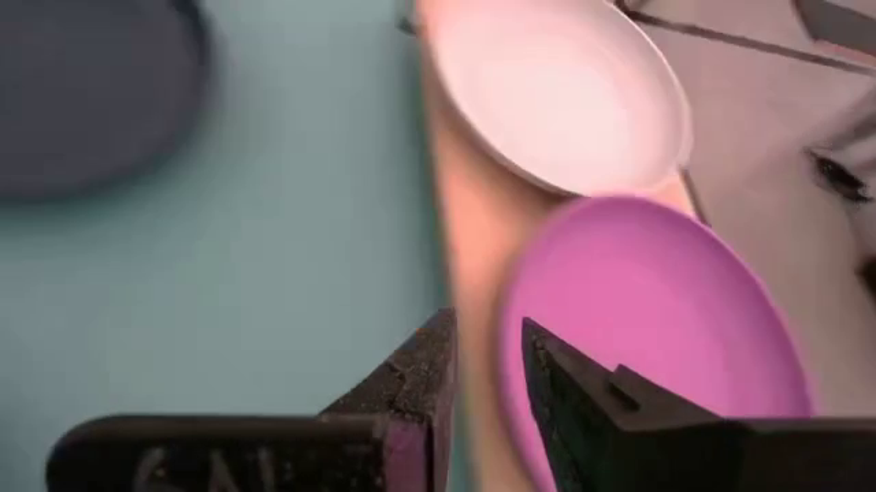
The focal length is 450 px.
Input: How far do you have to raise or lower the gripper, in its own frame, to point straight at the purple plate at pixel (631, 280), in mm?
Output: down by 58
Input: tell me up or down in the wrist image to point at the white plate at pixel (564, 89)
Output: up
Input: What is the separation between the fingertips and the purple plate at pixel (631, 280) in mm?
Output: 193
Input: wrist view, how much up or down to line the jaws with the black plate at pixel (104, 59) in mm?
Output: up by 69
